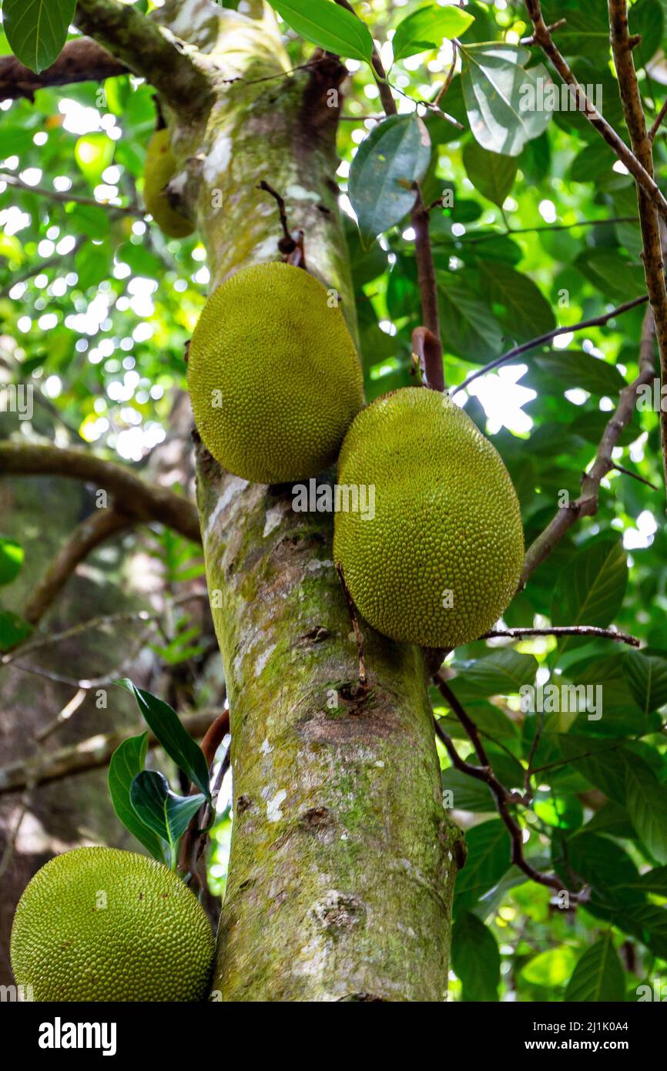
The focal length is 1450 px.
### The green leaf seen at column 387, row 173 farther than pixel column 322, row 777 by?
28 cm

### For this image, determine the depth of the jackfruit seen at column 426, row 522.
164 cm

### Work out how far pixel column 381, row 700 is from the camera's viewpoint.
162 cm

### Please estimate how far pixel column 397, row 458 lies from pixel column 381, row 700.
28 cm

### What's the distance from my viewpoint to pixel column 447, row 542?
163 cm

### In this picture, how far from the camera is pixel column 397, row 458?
169 cm

